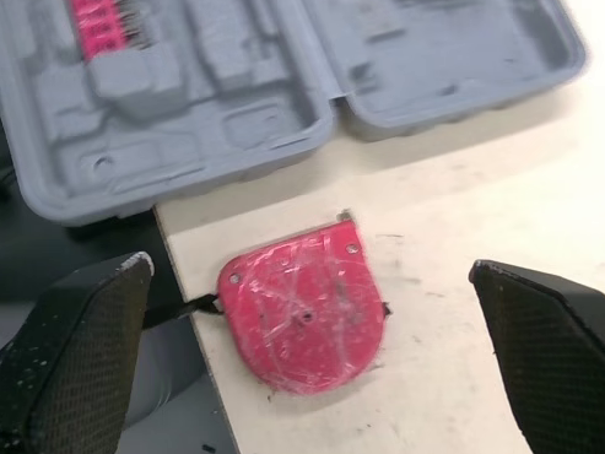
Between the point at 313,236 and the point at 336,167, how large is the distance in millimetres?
41

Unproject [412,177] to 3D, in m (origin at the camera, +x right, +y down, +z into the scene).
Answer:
(0.049, -0.022, 0.219)

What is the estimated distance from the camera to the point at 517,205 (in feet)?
0.73

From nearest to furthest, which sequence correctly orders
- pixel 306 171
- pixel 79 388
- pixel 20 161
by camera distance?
pixel 79 388 → pixel 20 161 → pixel 306 171

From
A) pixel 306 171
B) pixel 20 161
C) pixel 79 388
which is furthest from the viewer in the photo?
pixel 306 171

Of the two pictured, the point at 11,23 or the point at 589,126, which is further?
the point at 589,126

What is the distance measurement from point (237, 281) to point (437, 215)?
0.10 m

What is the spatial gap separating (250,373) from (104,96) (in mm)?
121

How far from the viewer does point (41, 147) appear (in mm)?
177

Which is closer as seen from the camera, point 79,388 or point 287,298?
point 79,388

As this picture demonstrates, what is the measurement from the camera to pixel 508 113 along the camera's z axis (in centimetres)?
23.4

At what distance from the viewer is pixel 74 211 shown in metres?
0.17

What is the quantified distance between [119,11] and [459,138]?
162 millimetres

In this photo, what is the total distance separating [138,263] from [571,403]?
0.254ft

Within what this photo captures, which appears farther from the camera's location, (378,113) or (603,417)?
(378,113)

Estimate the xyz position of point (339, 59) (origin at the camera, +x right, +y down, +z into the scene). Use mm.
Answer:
(15, -72, 208)

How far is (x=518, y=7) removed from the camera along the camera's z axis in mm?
245

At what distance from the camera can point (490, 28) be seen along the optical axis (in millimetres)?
242

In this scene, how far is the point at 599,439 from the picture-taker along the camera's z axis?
66 mm

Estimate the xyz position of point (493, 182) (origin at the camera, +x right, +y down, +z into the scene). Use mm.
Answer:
(88, -20, 225)

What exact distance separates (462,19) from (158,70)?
15.1cm

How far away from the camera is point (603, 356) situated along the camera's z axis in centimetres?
6.6

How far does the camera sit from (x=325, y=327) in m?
0.18
